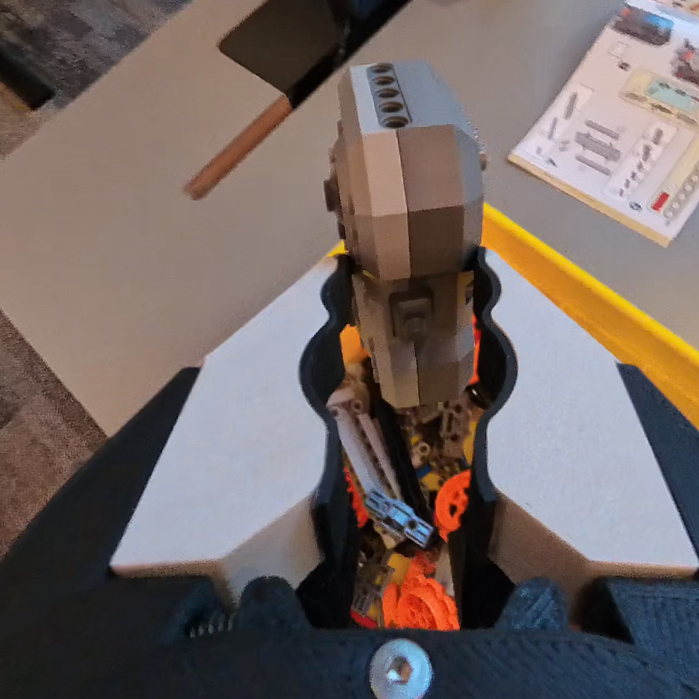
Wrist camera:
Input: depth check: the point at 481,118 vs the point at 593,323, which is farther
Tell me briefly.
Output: The point at 481,118 sits farther back.
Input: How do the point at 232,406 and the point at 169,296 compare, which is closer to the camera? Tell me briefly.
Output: The point at 232,406 is closest.
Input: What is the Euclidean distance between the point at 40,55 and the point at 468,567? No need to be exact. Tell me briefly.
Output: I'd say 196 centimetres.
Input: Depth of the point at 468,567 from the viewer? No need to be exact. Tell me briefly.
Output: It's roughly 27 centimetres from the lens.
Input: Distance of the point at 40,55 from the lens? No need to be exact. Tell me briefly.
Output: Estimated at 164 centimetres.
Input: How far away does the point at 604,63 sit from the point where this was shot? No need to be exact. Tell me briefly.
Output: Looks like 35 centimetres.
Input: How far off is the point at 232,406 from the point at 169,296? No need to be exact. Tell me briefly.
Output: About 33 centimetres apart.
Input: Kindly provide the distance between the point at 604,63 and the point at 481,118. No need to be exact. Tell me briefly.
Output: approx 10 centimetres
